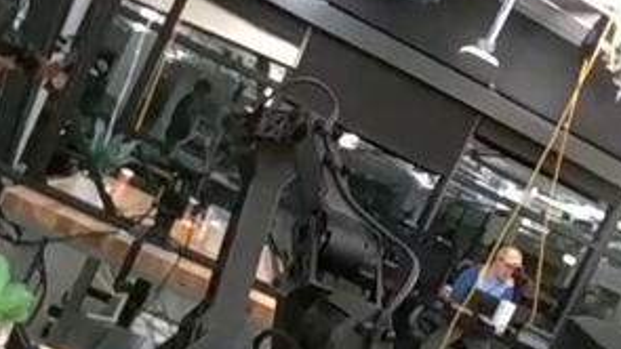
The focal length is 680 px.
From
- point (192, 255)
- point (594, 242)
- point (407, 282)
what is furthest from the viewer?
point (594, 242)

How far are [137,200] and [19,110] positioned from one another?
0.410 metres

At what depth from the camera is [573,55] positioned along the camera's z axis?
4797mm

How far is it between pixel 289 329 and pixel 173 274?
1154 millimetres

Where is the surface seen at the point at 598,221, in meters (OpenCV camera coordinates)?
(2.064, 0.336, 4.742)

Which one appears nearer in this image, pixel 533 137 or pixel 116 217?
pixel 116 217

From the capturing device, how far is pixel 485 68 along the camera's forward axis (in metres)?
4.802

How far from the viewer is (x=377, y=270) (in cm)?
58.3

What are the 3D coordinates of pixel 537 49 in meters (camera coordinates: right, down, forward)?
(1.604, -0.876, 4.802)

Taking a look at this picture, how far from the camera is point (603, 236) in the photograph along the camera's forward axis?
4736 mm

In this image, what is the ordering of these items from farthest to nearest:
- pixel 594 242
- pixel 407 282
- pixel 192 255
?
pixel 594 242 → pixel 192 255 → pixel 407 282

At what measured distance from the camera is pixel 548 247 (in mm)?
4737

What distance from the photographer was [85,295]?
106.30 inches

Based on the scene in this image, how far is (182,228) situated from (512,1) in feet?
11.547

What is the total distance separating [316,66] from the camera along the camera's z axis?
482.1 cm

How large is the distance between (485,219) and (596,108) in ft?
3.679

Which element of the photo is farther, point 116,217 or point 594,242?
point 594,242

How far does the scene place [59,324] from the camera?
2669mm

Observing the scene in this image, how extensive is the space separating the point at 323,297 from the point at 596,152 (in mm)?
4642

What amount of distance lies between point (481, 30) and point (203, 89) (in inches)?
77.51

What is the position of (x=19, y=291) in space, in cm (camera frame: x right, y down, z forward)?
(-25.2, 10.3, 60.5)

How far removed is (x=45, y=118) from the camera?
6.425 feet
